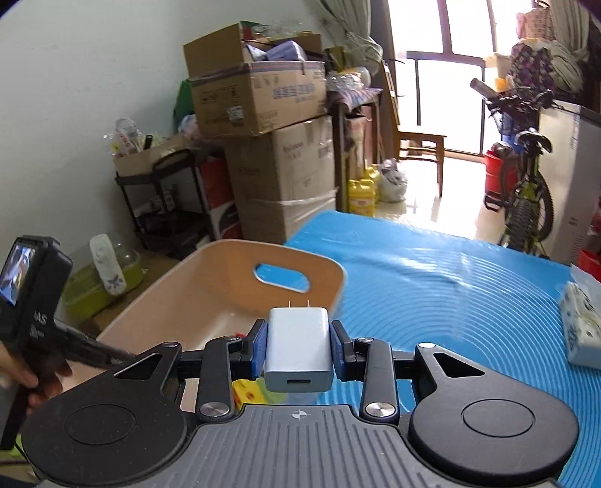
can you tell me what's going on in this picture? a black gripper holds a small white block in front of a beige plastic tub on a blue-covered table, in a cluttered room with stacked cardboard boxes and a bright window behind.
how far between the bicycle seen at (526, 188) and pixel (445, 148) 217.2 centimeters
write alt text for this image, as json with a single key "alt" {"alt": "black gripper holding a white block above a blue table, with a beige tub and a cluttered room behind"}
Tell me how far into the scene the bicycle seen at (526, 188) sits, measured from the camera. 68.1 centimeters
Tell me the distance from the viewpoint to the bin seen at (225, 270). 37.6 centimeters
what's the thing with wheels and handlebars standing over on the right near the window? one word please bicycle
